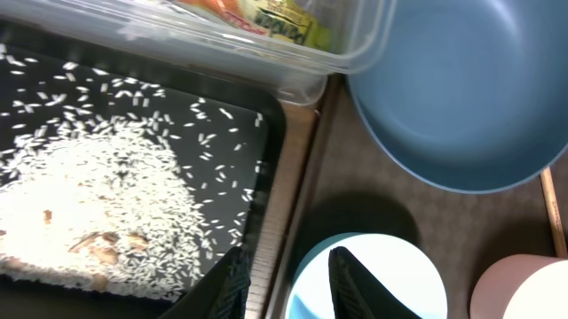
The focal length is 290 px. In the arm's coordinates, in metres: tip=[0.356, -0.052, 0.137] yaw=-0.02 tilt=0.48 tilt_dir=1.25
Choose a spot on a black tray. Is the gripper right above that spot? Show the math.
Black tray: pixel (30, 299)
Where the gripper would land: (259, 202)
Error right in the picture ≈ -0.168 m
Error up in the picture ≈ -0.070 m
Picture right, in the arm's axes = (cos(yaw), sin(yaw)) = (cos(-0.02), sin(-0.02)) = (1.000, -0.020)
Picture up, in the arm's axes = (-sin(yaw), cos(yaw)) = (0.020, 1.000)
Move = error right × picture right + error up × picture up = -0.168 × (1.000, -0.020) + (-0.070) × (0.020, 1.000) = (-0.169, -0.067) m
New position = tip + move = (0.356, -0.052) + (-0.169, -0.067) = (0.187, -0.119) m
Distance to move = √((-0.169)² + (-0.067)²) = 0.182 m
Lined up (within 0.02 m)? 0.182 ≥ 0.02, so no
